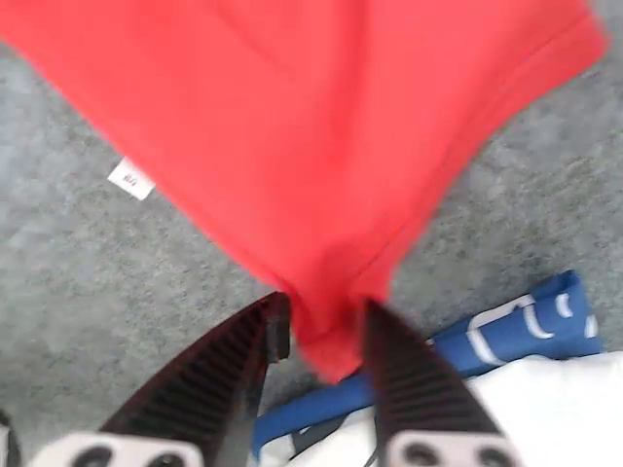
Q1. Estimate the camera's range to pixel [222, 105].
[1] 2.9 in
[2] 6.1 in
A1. 2

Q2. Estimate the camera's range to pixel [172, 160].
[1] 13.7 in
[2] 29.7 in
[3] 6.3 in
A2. 3

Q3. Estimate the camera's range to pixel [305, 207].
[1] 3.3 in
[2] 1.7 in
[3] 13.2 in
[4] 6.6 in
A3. 4

